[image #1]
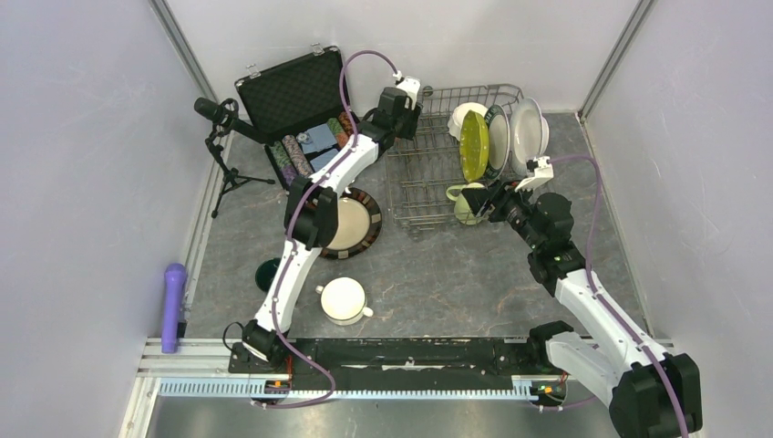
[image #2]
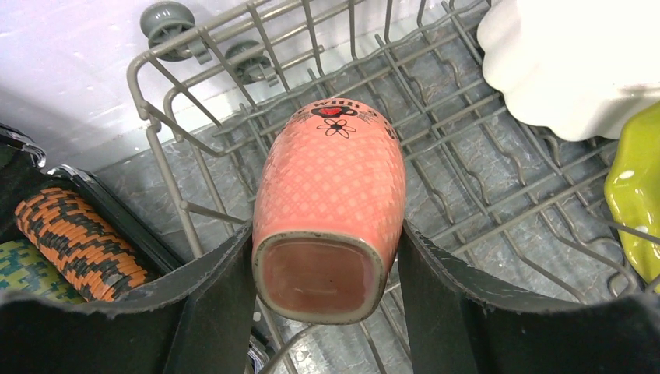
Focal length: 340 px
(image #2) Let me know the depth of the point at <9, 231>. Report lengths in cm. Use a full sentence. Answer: The estimated depth of the point at <9, 231> from the camera is 22.2 cm.
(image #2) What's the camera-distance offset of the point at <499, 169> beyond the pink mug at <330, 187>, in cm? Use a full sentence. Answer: Depth-wise, the point at <499, 169> exceeds the pink mug at <330, 187> by 13.0 cm.
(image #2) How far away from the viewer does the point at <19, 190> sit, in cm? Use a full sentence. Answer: The point at <19, 190> has a depth from the camera of 22.4 cm.
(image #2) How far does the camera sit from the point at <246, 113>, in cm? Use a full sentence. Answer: The point at <246, 113> sits 25.9 cm from the camera.
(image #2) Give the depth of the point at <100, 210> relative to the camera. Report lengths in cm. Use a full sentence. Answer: From where the picture was taken, the point at <100, 210> is about 23.0 cm away.
